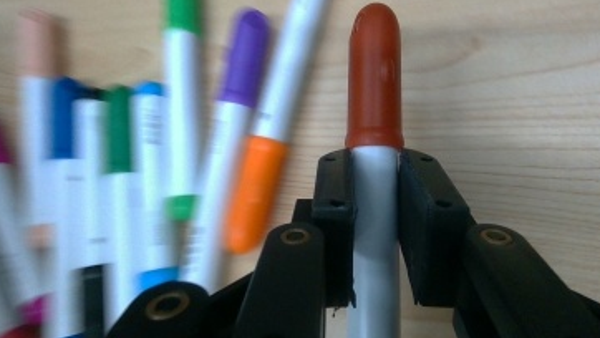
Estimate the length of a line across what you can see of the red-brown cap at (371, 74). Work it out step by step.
Actual size: about 1.5 cm
Endpoints: (349, 74), (401, 76)
Size in pixels = sqrt((401 - 349)^2 + (76 - 74)^2) = 52 px
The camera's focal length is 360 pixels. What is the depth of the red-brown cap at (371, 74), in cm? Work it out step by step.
Depth = focal length * actual size / size in pixels = 360 * 1.5 / 52 = 10.4 cm
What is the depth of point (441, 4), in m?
0.15
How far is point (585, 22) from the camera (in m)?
0.14
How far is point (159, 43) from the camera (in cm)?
19.2
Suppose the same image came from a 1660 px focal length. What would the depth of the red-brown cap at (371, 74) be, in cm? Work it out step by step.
Depth = focal length * actual size / size in pixels = 1660 * 1.5 / 52 = 47.9 cm
